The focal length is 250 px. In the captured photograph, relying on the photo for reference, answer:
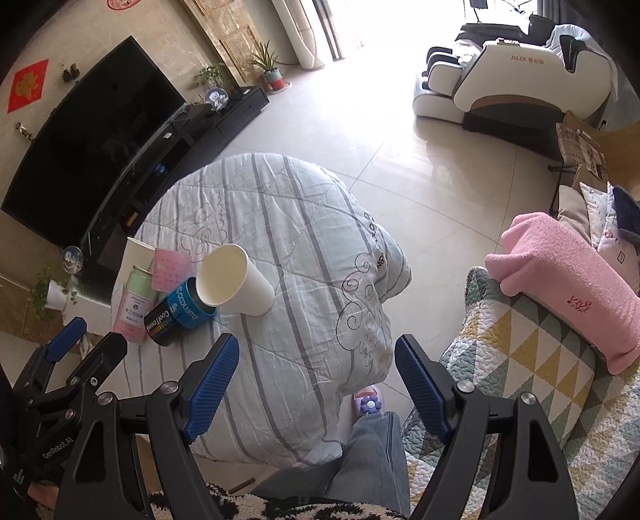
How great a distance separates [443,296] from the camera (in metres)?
0.924

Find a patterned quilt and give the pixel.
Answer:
(520, 360)

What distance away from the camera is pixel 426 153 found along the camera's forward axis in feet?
3.888

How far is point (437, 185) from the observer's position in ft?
3.607

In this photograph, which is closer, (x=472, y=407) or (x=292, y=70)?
(x=472, y=407)

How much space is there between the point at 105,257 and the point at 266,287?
216.3 centimetres

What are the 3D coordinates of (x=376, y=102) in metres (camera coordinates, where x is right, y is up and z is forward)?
(0.444, 1.252, 1.443)

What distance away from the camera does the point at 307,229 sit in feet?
1.125

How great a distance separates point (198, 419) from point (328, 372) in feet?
0.751

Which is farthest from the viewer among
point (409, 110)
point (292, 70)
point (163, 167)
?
point (292, 70)

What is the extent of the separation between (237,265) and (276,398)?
0.170 meters

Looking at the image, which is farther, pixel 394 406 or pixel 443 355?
pixel 394 406

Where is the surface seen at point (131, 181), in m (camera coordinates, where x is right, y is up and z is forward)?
(-1.331, 0.670, 1.317)

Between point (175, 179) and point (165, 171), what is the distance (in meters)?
0.117

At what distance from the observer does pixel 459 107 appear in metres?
1.012

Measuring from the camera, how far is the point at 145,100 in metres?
1.093

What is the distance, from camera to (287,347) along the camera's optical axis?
0.296m

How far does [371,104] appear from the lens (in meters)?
1.449
